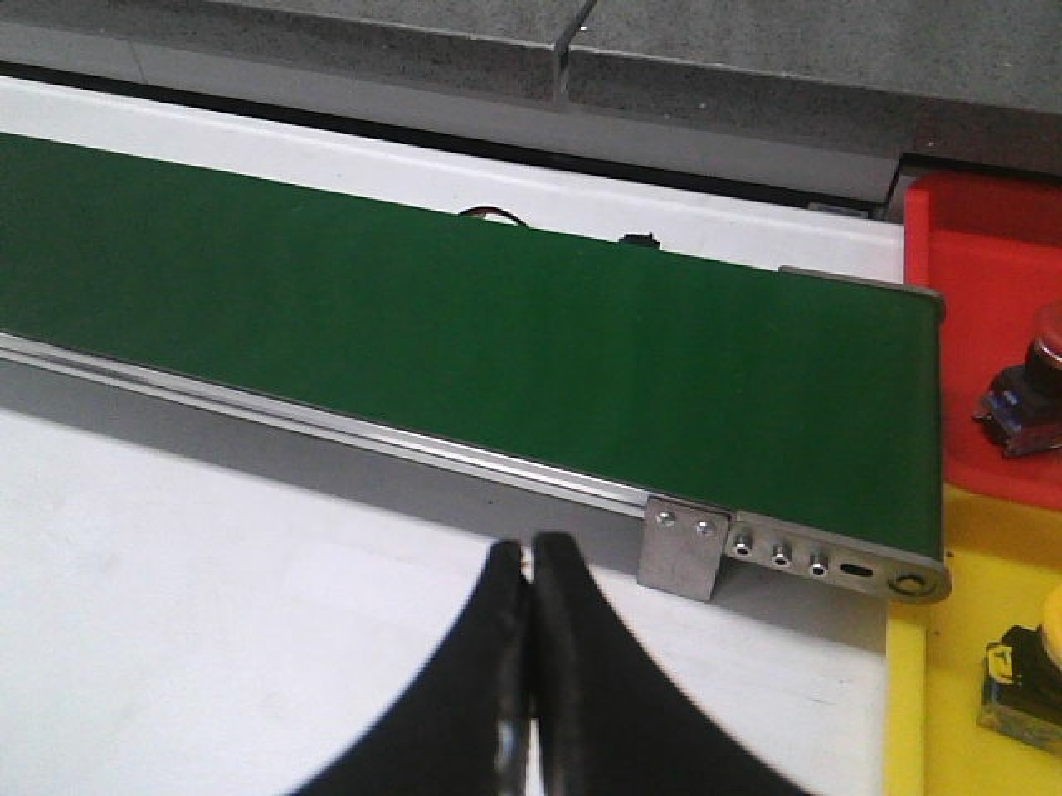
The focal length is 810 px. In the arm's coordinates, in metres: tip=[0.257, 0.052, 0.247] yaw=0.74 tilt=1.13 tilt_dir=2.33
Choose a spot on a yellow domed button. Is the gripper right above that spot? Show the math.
Yellow domed button: pixel (1052, 606)
Where the gripper would land: below the image
Offset right in the image: about 0.170 m
Offset up in the image: about 0.083 m
Image right, in the arm's axes = (cos(yaw), sin(yaw)) = (cos(0.74), sin(0.74)) = (0.738, 0.674)
Image up, in the arm's axes = (-sin(yaw), cos(yaw)) = (-0.674, 0.738)
Move = offset right * image right + offset up * image up = 0.170 * (0.738, 0.674) + 0.083 * (-0.674, 0.738) = (0.070, 0.176) m
Target = tip + move = (0.257, 0.052) + (0.070, 0.176) = (0.327, 0.228) m
Length of the move = sqrt(0.070^2 + 0.176^2) = 0.189 m
Lined up (within 0.02 m)? 0.189 >= 0.02, so no
